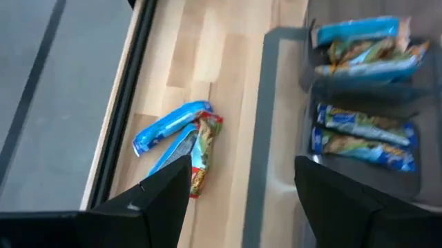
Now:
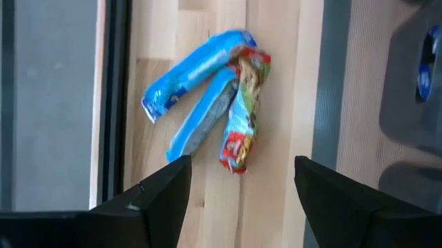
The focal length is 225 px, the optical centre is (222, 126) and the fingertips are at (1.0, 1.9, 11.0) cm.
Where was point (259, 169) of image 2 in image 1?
[208, 198]
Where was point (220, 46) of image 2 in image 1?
[189, 110]
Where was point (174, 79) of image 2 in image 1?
[156, 128]
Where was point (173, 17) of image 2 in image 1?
[162, 90]
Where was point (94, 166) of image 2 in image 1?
[89, 186]
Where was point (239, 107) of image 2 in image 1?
[197, 149]
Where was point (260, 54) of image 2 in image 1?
[215, 117]
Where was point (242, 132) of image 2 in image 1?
[197, 167]
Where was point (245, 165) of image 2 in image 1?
[198, 192]
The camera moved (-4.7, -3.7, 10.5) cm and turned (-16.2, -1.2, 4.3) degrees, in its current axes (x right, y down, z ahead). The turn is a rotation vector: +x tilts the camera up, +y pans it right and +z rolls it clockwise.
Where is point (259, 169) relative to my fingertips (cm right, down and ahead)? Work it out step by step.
Match in image 1: (208, 198)
Lens distortion: small
Corrected for the turn = (208, 198) rotated by (16.2, 1.2, -4.3) degrees = (216, 133)
Shift in x = 216 - 259 = -43 px
Pixels from centre = 216 - 222 = -6 px
Depth = (focal length * move right - pixels from centre * move ahead) / shift = (225 * (-4.7) - (-6) * 10.5) / (-43) = (-1057.5 - (-63)) / (-43) = -994.5 / (-43) = 23.1 cm
Right of the camera = (x - centre x) * depth / focal length = (259 - 222) * 23.1 / 225 = 3.8 cm
Down from the camera = (y - centre y) * depth / focal length = (169 - 126) * 23.1 / 225 = 4.4 cm
Offset = (right, down, depth) - fingertips = (3.8, 4.4, 23.1) - (1.0, 1.9, 11.0) = (2.8, 2.5, 12.1) cm
Between the fingers? no
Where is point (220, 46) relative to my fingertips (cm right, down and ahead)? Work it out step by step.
Match in image 1: (189, 110)
Lens distortion: small
Corrected for the turn = (189, 110) rotated by (16.2, 1.2, -4.3) degrees = (188, 46)
Shift in x = 188 - 220 = -32 px
Pixels from centre = 188 - 222 = -34 px
Depth = (focal length * move right - pixels from centre * move ahead) / shift = (225 * (-4.7) - (-34) * 10.5) / (-32) = (-1057.5 - (-357)) / (-32) = -700.5 / (-32) = 21.9 cm
Right of the camera = (x - centre x) * depth / focal length = (220 - 222) * 21.9 / 225 = -0.2 cm
Down from the camera = (y - centre y) * depth / focal length = (46 - 126) * 21.9 / 225 = -7.8 cm
Offset = (right, down, depth) - fingertips = (-0.2, -7.8, 21.9) - (1.0, 1.9, 11.0) = (-1.2, -9.7, 10.9) cm
Between the fingers? no
